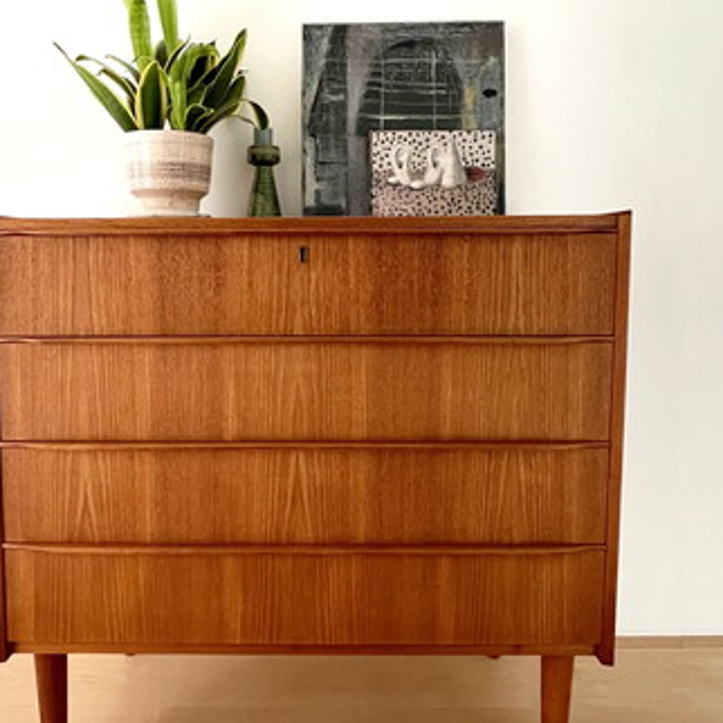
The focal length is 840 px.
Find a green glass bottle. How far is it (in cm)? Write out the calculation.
Position in the image: (263, 176)
Edge pixels: (263, 129), (263, 216)
Span in the image = 216 - 129 = 87 px
Actual span ≈ 13.0 cm
Distance = focal length · actual span / span in the image = 840 · 13.0 / 87 = 125.5 cm
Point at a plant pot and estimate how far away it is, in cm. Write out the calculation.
Position in the image: (169, 171)
Edge pixels: (129, 133), (198, 212)
Span in the image = √((198 - 129)² + (212 - 133)²) = 105 px
Actual span ≈ 14.1 cm
Distance = focal length · actual span / span in the image = 840 · 14.1 / 105 = 112.8 cm
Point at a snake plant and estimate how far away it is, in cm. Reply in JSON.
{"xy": [167, 68], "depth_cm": 116.4}
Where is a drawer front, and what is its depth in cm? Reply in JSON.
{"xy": [304, 389], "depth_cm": 101.2}
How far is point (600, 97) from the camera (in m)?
1.344
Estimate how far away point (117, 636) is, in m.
1.031
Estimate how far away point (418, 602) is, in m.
1.026
